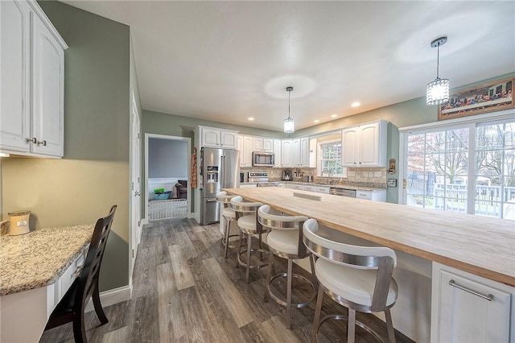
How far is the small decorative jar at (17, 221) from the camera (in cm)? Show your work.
Endpoints: (18, 210), (18, 235)
Physical size: about 17.5 cm
Size in the image = 235 - 210 = 25 px
Focal length: about 180 px
Depth = focal length * physical size / size in the image = 180 * 17.5 / 25 = 126.0 cm
